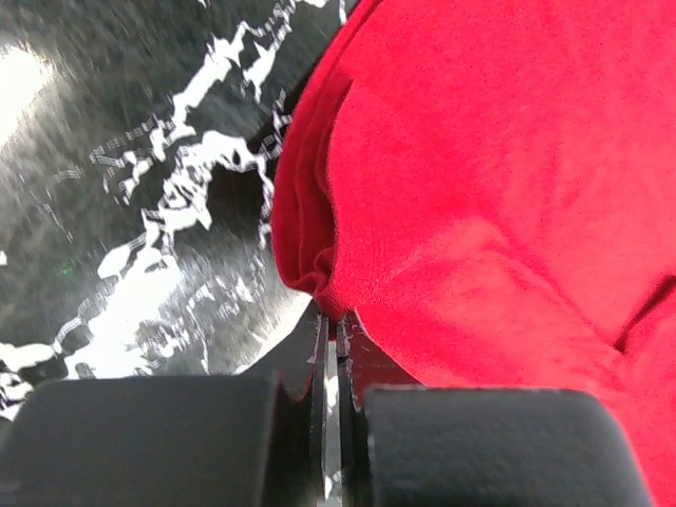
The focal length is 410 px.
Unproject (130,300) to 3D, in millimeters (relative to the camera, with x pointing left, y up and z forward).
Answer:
(94, -19, 184)

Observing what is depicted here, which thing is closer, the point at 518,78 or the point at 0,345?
the point at 0,345

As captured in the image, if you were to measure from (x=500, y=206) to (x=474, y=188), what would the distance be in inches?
0.83

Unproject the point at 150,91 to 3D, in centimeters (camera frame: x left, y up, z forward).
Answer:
(7.6, 6.6, 16.3)

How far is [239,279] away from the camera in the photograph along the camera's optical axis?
0.672 feet

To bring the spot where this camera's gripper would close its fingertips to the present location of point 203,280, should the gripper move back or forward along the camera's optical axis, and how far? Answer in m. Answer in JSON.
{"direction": "forward", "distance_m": 0.047}

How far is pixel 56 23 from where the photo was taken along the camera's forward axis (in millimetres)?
144

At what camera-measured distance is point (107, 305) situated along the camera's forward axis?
18.0 centimetres

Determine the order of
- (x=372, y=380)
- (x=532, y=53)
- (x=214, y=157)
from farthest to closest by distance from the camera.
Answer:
1. (x=532, y=53)
2. (x=214, y=157)
3. (x=372, y=380)

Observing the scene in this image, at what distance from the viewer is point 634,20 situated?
0.801 feet

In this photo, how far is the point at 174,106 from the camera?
6.64 inches

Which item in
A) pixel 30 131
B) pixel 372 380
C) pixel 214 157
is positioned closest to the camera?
pixel 372 380

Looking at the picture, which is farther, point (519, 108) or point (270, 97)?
point (519, 108)

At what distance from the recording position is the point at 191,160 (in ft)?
0.584

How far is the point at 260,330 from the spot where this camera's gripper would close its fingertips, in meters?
0.083

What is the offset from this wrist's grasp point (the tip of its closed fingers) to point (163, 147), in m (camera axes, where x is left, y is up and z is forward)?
(0.072, 0.065, 0.022)

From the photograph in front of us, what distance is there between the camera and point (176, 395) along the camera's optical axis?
0.034m

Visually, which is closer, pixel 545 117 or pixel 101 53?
pixel 101 53

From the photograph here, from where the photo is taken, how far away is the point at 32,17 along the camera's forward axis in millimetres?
140

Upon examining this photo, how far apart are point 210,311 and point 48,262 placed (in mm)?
71

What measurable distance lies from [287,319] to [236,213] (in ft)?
0.217

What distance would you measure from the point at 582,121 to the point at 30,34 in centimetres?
28.0

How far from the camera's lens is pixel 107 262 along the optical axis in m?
0.175

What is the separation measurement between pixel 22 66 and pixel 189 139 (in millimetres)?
59

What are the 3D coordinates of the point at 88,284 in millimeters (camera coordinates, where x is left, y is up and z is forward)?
(107, -12, 174)

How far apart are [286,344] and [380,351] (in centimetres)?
2.3

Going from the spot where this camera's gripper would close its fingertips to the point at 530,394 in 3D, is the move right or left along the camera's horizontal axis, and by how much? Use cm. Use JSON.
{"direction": "right", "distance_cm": 1.8}
